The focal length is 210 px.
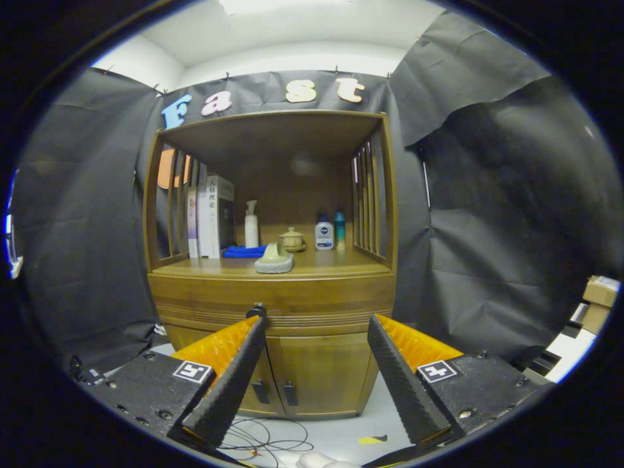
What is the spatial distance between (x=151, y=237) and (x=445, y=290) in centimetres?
106.5

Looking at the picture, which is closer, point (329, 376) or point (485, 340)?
point (329, 376)

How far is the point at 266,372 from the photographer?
0.391 metres

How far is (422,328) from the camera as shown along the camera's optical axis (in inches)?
34.67

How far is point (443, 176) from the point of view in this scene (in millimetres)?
876

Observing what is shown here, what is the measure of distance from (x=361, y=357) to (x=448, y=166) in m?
0.998

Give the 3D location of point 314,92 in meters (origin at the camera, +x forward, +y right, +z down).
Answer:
(1.055, 0.007, -1.022)

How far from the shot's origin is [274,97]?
3.431 ft

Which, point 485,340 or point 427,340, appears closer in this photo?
point 427,340

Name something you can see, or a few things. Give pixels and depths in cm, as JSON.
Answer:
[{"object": "closed drawer", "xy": [272, 302], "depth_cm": 38.0}]

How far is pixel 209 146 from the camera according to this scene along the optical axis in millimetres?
520

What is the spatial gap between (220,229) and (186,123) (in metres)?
1.096

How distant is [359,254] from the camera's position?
591 millimetres

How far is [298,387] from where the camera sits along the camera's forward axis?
0.406 meters

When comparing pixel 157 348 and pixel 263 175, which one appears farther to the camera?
pixel 157 348

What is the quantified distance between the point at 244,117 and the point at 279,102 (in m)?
0.909

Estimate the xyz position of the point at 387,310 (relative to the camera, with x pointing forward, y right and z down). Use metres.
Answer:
(0.388, 0.153, 0.177)

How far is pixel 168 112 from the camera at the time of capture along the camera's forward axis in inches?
39.32
